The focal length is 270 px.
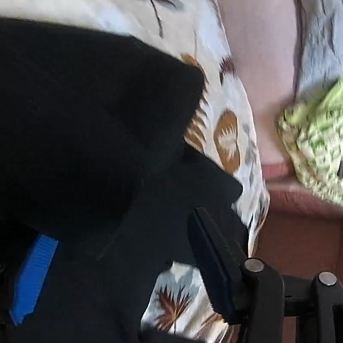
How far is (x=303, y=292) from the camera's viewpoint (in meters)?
0.08

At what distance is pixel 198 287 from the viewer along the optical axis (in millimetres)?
365

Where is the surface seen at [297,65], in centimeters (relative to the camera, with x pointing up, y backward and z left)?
(22.7, -52.5, -29.8)

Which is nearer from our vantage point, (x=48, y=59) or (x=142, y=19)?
(x=48, y=59)

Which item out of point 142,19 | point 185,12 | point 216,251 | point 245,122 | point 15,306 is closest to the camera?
point 15,306

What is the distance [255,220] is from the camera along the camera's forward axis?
2.369 feet

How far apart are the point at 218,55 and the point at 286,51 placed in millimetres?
236

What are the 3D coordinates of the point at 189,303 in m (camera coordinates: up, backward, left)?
(-0.184, -0.341, -0.031)

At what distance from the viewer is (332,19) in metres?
0.41

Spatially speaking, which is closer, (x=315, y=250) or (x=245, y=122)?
(x=245, y=122)

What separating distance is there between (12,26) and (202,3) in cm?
31.1

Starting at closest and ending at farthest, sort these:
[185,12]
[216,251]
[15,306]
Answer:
1. [15,306]
2. [216,251]
3. [185,12]

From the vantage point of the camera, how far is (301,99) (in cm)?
56.9

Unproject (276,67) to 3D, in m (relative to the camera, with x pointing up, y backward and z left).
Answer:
(0.222, -0.535, -0.246)

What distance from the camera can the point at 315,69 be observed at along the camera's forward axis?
0.51 metres

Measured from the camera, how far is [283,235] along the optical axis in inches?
33.66

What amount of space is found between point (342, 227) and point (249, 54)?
0.70m

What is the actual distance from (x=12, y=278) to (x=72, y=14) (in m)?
0.13

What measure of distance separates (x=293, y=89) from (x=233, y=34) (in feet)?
0.64

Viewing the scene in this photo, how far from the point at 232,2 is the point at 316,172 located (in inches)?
18.45

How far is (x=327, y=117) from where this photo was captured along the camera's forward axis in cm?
53.2

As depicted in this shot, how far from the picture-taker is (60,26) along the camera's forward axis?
0.347 ft
